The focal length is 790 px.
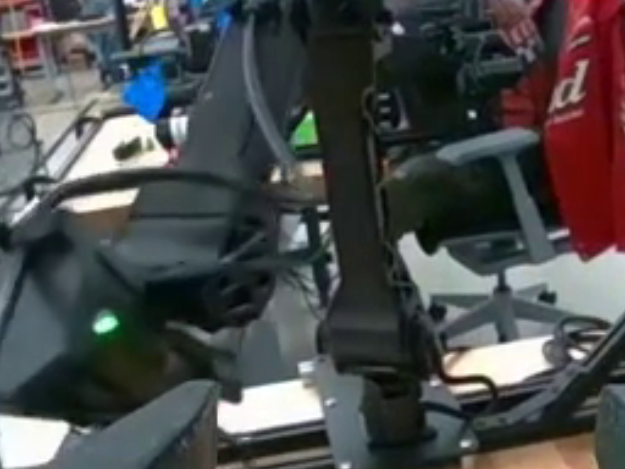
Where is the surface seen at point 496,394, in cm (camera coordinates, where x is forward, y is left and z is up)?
(74.6, -17.7, -15.4)

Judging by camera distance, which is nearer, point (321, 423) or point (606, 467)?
point (606, 467)

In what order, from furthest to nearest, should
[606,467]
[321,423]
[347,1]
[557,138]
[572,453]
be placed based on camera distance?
1. [557,138]
2. [321,423]
3. [572,453]
4. [347,1]
5. [606,467]

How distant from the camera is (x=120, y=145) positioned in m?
2.192

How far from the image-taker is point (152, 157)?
2144mm

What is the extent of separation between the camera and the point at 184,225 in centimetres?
39.2

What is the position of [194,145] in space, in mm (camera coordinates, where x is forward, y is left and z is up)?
(436, 64, 47)

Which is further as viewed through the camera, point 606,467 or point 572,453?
point 572,453

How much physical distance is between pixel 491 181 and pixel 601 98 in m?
0.281

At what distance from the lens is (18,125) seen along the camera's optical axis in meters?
5.122

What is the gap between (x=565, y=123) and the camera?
1618mm

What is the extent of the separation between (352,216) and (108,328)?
1.073 feet

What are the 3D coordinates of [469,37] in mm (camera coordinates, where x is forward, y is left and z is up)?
(1733, -341, 421)

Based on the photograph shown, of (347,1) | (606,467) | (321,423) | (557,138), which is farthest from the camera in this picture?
(557,138)

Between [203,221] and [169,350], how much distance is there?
75mm

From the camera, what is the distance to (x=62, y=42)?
16.838 feet

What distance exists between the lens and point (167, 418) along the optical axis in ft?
0.303

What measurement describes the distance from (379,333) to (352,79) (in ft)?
0.693

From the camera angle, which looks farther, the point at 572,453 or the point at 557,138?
the point at 557,138

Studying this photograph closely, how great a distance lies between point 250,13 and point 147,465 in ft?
1.390

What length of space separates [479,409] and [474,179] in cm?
105.6

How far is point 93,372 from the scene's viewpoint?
0.995 ft

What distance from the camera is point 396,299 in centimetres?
64.2
